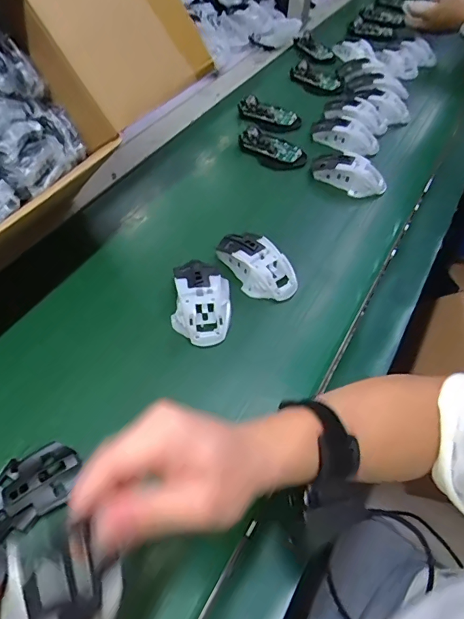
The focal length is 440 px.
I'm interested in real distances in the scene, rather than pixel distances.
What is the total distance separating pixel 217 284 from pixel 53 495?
0.258 m

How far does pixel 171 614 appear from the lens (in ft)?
1.284

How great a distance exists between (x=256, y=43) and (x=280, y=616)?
3.319ft

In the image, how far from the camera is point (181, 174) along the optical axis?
1.314 meters

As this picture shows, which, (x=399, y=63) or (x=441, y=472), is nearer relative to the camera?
(x=441, y=472)

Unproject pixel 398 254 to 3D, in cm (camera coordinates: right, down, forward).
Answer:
(21.8, -7.3, 57.4)

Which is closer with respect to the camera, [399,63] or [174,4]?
[174,4]

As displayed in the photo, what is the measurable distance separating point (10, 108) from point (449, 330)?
0.948m

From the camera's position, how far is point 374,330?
0.498 metres

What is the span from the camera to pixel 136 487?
25.0 centimetres

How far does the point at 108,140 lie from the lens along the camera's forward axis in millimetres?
489

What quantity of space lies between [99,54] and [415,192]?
0.588m

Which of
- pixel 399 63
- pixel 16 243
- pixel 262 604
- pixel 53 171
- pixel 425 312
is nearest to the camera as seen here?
pixel 262 604

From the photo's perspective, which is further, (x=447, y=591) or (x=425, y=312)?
(x=425, y=312)

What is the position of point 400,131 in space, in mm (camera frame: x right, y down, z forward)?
(297, -315, 772)

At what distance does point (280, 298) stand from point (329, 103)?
1.509 feet

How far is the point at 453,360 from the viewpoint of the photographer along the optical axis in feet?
3.284

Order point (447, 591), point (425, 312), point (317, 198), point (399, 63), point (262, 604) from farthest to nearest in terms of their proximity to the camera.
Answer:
point (425, 312)
point (399, 63)
point (317, 198)
point (447, 591)
point (262, 604)

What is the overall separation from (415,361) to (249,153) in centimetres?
64.0

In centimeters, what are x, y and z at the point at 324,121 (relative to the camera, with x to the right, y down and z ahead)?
(15.7, -31.8, 74.0)

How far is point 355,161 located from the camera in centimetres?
62.9

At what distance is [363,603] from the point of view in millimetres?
475

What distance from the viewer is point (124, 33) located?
1.633 feet
